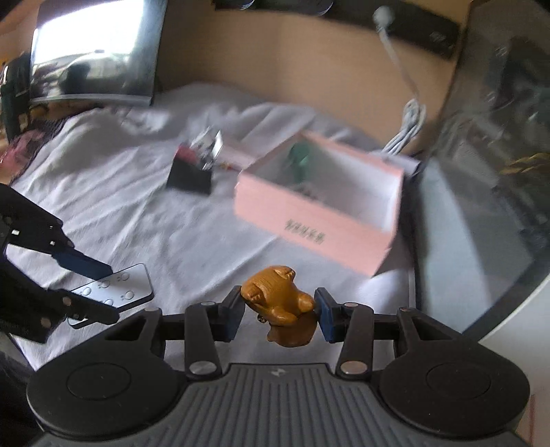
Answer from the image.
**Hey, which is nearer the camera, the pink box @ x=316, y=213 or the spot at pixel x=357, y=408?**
The spot at pixel x=357, y=408 sits closer.

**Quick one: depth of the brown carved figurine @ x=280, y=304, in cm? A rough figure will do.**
Close to 12 cm.

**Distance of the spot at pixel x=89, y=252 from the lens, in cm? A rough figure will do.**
The camera is 25 cm from the spot at pixel x=89, y=252.

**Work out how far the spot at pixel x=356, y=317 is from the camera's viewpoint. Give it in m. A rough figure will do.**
Around 0.09 m.

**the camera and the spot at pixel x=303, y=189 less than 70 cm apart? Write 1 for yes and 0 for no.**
1

